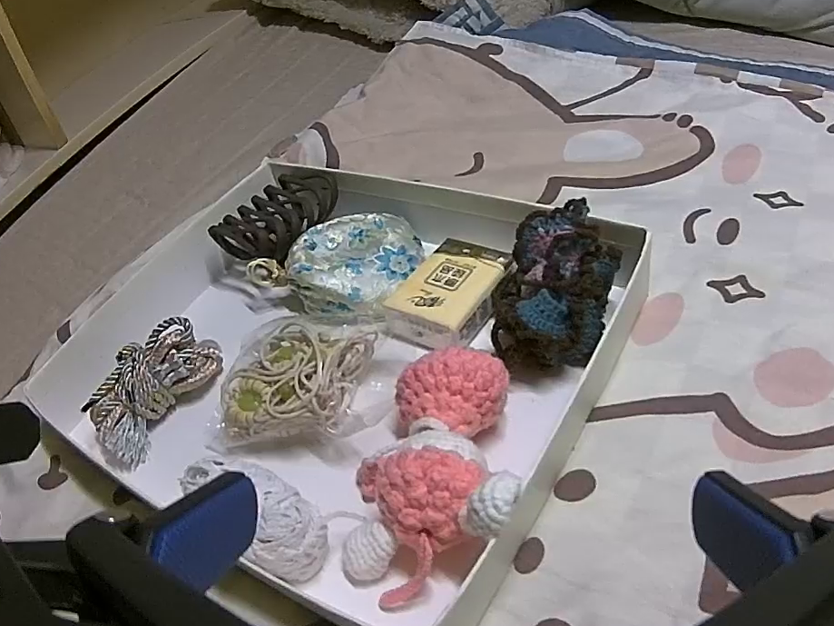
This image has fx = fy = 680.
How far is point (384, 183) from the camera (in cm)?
47.9
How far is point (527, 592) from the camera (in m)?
0.29
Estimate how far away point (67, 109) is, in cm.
77.4
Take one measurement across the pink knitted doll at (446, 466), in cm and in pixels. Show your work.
Physical size ~ 13.5 cm
Opposite edges: (382, 608), (495, 358)
Size in the image = sqrt((495 - 382)**2 + (608 - 358)**2) = 274 px
